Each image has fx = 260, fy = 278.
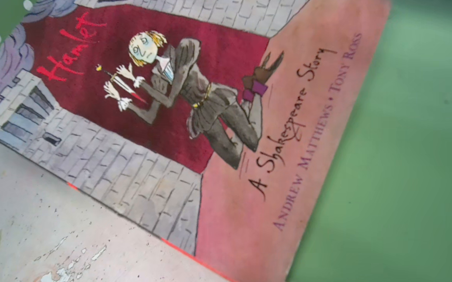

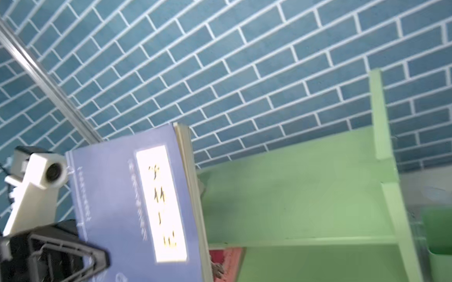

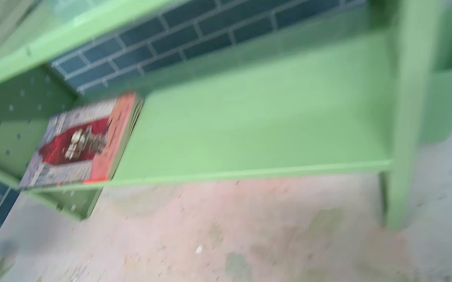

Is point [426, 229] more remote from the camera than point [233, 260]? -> nope
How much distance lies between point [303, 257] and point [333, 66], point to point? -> The estimated distance from point [333, 66] to point [303, 257] is 7.6 in.
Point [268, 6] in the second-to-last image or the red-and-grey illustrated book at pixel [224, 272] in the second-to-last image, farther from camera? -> Of point [268, 6] in the second-to-last image and the red-and-grey illustrated book at pixel [224, 272] in the second-to-last image, the one farther from the camera is point [268, 6] in the second-to-last image.
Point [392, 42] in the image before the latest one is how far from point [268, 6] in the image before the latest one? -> The estimated distance from point [392, 42] in the image before the latest one to point [268, 6] in the image before the latest one is 9.8 in.
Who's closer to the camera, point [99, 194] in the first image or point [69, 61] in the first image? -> Weighing point [99, 194] in the first image against point [69, 61] in the first image for camera distance, the nearer is point [99, 194] in the first image.
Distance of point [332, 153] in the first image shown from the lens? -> The z-distance from the camera to point [332, 153] in the first image shown is 4.1 in.
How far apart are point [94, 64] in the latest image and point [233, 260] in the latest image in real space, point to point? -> The vector from point [94, 64] in the latest image to point [233, 260] in the latest image has a length of 24.0 in.
